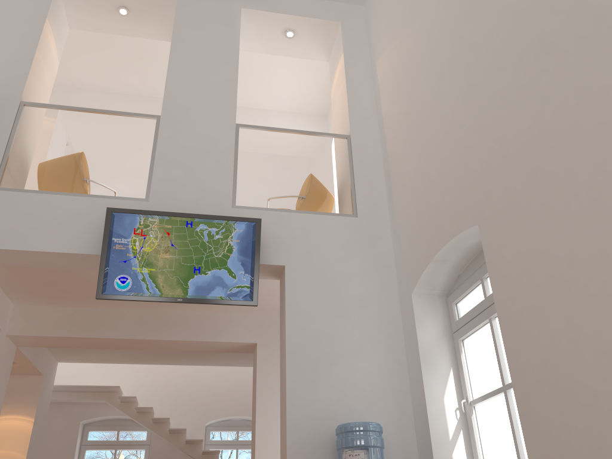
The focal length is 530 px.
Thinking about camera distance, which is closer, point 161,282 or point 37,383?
point 161,282

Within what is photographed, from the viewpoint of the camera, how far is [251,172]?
5575 mm

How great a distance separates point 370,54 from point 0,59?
13.9 feet

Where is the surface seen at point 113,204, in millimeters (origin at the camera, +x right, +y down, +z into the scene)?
(-1842, -237, 5065)

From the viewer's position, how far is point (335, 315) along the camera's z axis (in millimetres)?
4940

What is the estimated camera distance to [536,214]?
10.1 ft

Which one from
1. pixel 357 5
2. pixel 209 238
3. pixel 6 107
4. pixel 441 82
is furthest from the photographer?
pixel 357 5

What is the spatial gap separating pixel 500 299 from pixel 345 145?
10.1 ft

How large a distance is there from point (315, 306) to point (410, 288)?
2.93 ft

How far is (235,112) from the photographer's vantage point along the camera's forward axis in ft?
19.4

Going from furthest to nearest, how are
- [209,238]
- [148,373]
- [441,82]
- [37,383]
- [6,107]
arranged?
[148,373]
[37,383]
[6,107]
[209,238]
[441,82]

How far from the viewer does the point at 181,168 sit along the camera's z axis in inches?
213

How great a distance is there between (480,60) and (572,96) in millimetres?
1181

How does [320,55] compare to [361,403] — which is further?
[320,55]

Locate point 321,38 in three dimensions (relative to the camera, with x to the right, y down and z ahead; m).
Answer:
(0.22, -2.60, 7.22)

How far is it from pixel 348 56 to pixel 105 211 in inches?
141

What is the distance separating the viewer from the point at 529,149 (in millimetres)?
3181

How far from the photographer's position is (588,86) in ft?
8.89

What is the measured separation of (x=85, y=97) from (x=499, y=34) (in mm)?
6815

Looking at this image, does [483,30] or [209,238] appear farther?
[209,238]

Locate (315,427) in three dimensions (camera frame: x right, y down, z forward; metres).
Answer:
(0.08, 1.65, 4.41)

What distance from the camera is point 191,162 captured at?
547 cm

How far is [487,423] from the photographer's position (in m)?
4.40
